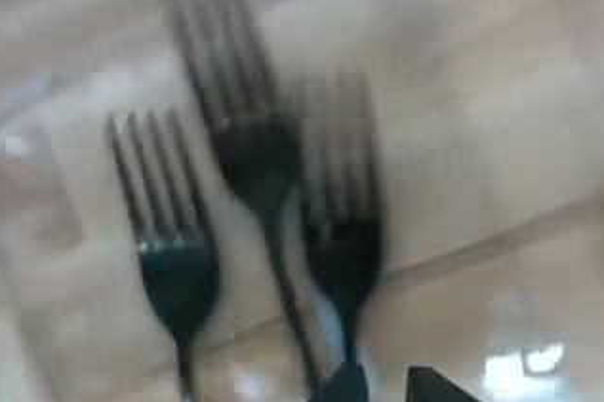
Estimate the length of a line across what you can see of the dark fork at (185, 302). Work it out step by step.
Physical size ≈ 2.0 cm
Opposite edges: (153, 310), (218, 294)
Apparent size = √((218 − 153)² + (310 − 294)²) = 67 px
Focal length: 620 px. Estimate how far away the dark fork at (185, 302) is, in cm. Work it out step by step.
Depth = focal length × physical size ÷ apparent size = 620 × 2.0 ÷ 67 = 18.5 cm
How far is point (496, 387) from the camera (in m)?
0.176
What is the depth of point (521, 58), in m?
0.166
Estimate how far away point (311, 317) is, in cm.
17.8
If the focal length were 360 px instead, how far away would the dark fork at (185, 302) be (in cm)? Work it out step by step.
Depth = focal length × physical size ÷ apparent size = 360 × 2.0 ÷ 67 = 10.7 cm
